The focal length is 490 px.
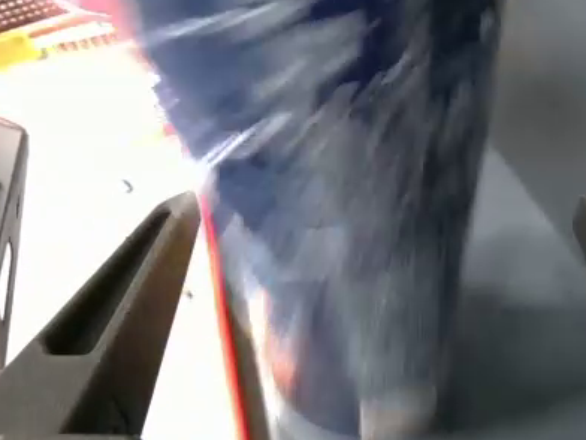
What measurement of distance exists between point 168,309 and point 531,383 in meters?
0.145

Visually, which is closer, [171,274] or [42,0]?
[171,274]

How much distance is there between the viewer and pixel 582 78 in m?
0.291

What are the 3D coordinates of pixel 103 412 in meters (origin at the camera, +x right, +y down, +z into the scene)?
(-0.029, 0.030, 0.080)

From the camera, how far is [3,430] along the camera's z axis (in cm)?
7.1

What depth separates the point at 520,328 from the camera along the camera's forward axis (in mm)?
193

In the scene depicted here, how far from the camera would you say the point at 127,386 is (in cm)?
8.9

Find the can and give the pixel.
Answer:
[344,180]

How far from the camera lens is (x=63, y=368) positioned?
0.079 metres

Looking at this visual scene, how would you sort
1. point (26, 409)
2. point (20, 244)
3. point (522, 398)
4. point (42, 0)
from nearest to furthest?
point (26, 409) < point (522, 398) < point (20, 244) < point (42, 0)

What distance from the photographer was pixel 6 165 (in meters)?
0.460

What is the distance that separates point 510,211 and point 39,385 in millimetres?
214

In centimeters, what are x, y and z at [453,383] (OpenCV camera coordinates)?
(6.3, 6.4, 18.3)

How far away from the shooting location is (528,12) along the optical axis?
1.164ft

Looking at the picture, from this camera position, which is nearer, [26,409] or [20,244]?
[26,409]

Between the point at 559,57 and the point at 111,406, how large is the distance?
13.39 inches

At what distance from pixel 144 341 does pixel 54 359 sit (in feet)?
0.058

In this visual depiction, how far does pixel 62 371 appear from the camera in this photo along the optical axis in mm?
78
